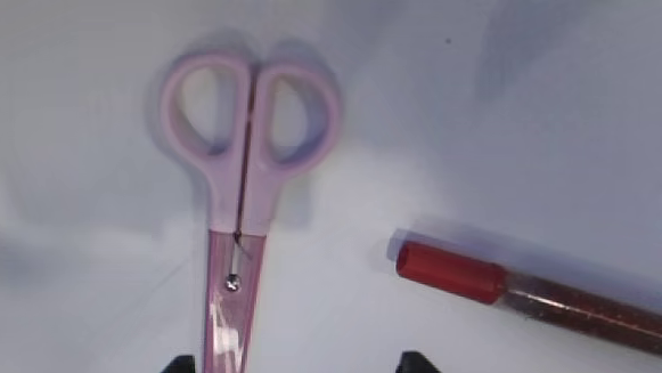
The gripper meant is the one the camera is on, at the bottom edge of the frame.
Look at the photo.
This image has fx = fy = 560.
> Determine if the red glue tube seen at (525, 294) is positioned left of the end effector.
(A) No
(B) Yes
(A)
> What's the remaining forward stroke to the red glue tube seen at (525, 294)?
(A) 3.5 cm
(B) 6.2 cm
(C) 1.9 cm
(B)
